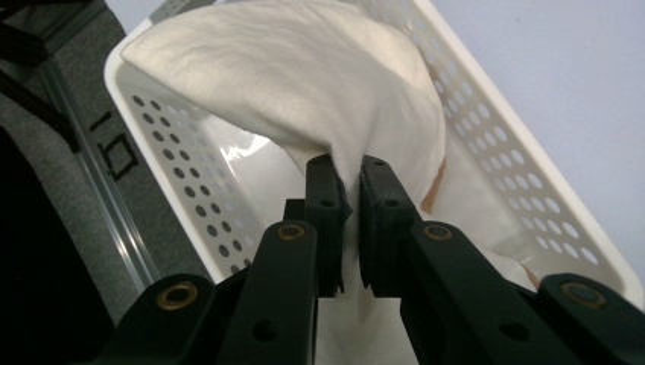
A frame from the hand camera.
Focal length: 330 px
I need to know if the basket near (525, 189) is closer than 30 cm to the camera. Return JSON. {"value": true}
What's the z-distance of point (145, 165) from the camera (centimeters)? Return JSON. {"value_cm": 99.3}
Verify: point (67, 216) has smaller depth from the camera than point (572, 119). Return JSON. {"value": false}
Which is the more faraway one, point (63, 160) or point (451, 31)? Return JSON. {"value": "point (63, 160)"}
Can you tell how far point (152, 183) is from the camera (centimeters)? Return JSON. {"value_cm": 98.6}
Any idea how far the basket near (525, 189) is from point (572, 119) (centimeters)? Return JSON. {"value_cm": 7.6}
